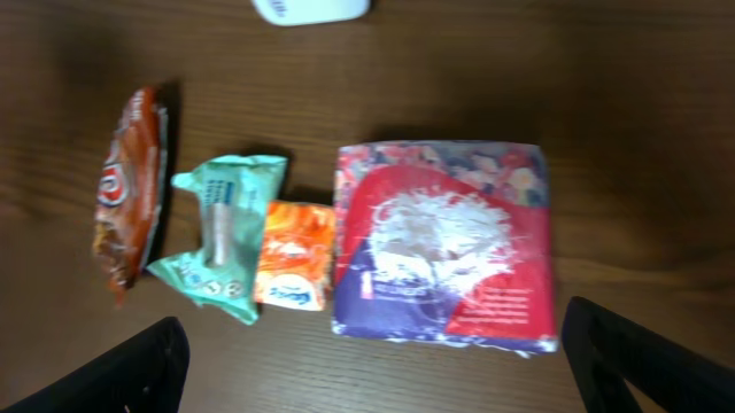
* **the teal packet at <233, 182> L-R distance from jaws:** 9.4 centimetres to the left
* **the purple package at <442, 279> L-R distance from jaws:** 4.4 centimetres to the right
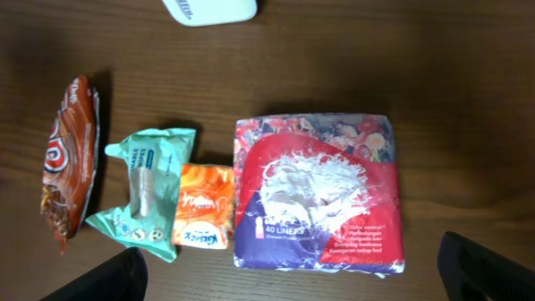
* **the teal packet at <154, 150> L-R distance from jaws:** 11.8 centimetres to the left
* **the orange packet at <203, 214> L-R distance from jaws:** 7.0 centimetres to the left
